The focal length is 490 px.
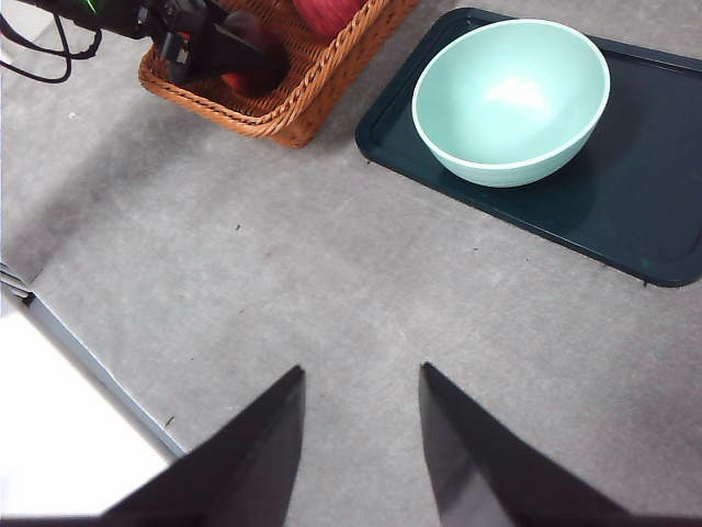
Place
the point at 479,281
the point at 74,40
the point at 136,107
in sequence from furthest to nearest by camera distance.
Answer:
the point at 74,40 > the point at 136,107 > the point at 479,281

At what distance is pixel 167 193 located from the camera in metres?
0.46

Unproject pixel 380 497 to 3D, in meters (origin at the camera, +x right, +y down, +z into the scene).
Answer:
(0.012, 0.139, 0.292)

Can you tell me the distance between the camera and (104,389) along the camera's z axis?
1.275 ft

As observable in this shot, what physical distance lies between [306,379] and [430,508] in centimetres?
11.1

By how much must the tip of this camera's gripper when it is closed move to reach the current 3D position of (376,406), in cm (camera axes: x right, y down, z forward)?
(1.0, 6.2, 19.1)

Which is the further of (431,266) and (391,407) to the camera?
(431,266)

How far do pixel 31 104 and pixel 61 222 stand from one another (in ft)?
0.71

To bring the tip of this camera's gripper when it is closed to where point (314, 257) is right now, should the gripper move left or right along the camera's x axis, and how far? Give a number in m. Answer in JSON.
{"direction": "left", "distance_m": 0.036}

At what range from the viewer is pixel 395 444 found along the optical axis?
301mm

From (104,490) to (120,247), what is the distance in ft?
0.67

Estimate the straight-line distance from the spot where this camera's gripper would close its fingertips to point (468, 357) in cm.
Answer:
20.1

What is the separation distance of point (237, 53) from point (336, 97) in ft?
0.29

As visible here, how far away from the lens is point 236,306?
0.38 m

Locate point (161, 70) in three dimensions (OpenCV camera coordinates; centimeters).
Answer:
(-18.1, -17.5, 45.5)

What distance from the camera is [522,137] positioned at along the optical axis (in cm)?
36.2

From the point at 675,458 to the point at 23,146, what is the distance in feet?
2.19

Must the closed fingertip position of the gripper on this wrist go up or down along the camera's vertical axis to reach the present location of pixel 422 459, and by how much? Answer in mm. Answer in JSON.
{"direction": "down", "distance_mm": 87}

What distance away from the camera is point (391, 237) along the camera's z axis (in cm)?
36.5

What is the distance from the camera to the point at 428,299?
0.33 meters

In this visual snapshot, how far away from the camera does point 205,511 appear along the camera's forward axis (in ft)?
0.22

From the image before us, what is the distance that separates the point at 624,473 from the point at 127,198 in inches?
17.77

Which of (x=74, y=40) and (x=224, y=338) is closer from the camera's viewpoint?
(x=224, y=338)

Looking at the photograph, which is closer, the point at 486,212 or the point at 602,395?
the point at 602,395

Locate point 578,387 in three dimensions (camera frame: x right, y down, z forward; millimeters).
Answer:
(125, 71, 284)

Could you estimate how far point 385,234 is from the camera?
367 millimetres

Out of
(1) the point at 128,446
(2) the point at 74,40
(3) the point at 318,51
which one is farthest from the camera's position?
(2) the point at 74,40
